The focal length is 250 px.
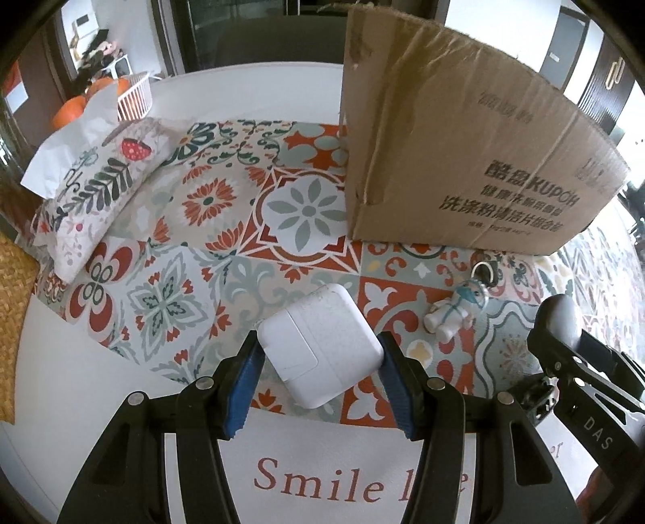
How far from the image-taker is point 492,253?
0.611 feet

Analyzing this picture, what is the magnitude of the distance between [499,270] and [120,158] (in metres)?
0.379

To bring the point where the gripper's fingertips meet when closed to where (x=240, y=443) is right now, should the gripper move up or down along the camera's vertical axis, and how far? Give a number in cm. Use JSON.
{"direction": "down", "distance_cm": 7.0}

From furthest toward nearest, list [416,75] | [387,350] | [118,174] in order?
[118,174]
[387,350]
[416,75]

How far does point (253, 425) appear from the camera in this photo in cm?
12.8

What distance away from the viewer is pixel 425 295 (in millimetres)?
168

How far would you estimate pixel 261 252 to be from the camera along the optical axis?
0.588 feet

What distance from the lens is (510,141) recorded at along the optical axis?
0.083 m

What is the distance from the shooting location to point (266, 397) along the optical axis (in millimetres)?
136

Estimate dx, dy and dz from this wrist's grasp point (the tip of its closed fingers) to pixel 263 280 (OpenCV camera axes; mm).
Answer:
(-39, -31, 40)

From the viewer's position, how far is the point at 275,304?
163 millimetres

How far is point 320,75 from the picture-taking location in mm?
346

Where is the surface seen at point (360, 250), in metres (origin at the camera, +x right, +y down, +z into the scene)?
(0.030, -0.018, 0.182)

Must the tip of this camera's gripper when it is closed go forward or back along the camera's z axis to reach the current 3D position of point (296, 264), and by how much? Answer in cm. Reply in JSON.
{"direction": "forward", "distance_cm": 4.5}

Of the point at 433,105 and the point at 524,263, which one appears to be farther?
the point at 524,263

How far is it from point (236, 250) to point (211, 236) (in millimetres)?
28

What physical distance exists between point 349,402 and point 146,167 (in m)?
0.284

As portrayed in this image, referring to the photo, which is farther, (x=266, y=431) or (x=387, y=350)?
(x=266, y=431)

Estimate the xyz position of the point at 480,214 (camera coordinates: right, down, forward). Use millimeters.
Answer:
(110, -41, 141)

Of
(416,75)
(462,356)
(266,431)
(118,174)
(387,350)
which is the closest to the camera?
(416,75)

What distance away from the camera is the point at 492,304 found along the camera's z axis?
0.165 m

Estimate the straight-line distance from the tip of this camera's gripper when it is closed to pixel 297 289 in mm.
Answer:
47

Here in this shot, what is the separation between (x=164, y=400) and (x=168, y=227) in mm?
169

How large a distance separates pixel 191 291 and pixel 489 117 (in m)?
0.209

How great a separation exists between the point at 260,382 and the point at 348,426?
2.39 inches

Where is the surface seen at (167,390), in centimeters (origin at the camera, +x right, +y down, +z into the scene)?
(-10.4, 8.0, 13.2)

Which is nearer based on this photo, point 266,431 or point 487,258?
point 266,431
